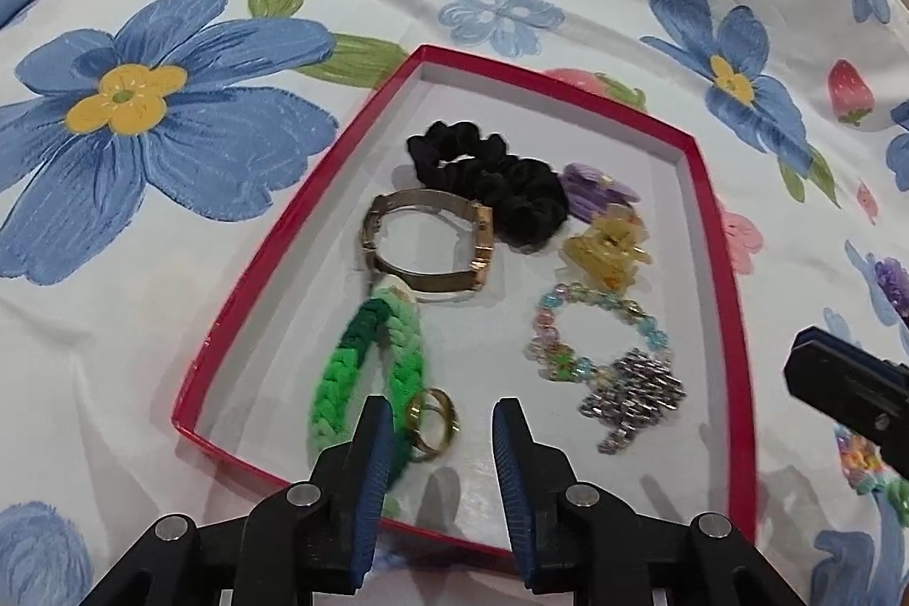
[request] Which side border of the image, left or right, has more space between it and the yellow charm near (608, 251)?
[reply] left
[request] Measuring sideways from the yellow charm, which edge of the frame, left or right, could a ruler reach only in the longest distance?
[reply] left
